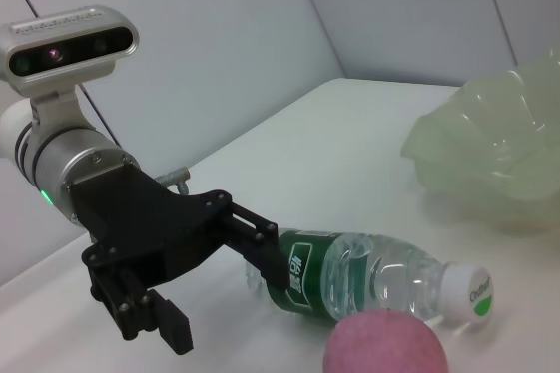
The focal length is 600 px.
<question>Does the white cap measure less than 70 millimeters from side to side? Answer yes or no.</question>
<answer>yes</answer>
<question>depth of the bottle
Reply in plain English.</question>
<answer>Roughly 383 millimeters from the viewpoint.</answer>
